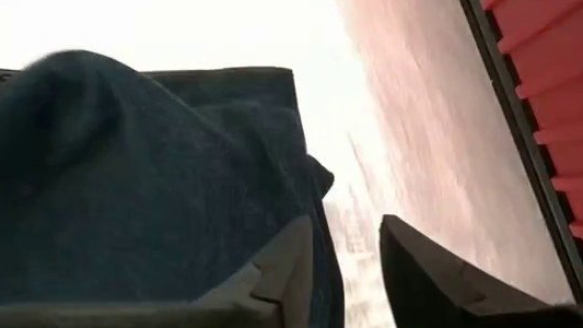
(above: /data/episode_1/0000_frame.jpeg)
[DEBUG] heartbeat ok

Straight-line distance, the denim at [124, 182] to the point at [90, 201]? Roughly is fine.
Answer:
2 cm
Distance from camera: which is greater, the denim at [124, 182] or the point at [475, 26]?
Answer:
the point at [475, 26]
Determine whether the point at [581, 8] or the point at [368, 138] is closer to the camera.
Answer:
the point at [581, 8]
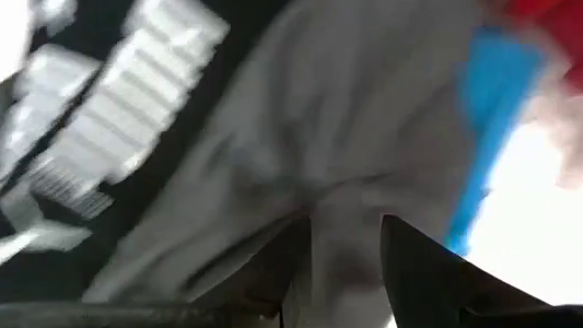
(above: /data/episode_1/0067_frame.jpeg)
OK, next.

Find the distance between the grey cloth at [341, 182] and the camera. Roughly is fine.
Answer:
15 cm
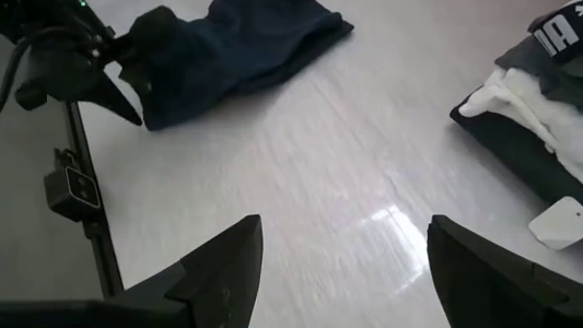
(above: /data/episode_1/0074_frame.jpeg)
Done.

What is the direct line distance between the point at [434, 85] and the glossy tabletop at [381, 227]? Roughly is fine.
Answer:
20 cm
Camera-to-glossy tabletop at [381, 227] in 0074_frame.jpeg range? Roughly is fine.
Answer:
35 cm
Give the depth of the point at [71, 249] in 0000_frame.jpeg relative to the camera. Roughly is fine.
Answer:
21 cm
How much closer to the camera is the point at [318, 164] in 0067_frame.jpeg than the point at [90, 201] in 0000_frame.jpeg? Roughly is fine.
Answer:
7 cm
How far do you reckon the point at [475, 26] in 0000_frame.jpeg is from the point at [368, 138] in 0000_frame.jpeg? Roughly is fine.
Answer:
12 cm
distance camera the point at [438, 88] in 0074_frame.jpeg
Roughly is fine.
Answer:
43 cm
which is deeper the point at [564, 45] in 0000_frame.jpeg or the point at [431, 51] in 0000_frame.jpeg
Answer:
the point at [431, 51] in 0000_frame.jpeg
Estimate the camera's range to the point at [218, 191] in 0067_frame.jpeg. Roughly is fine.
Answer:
15 cm
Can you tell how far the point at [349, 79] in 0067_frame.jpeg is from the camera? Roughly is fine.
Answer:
14 cm
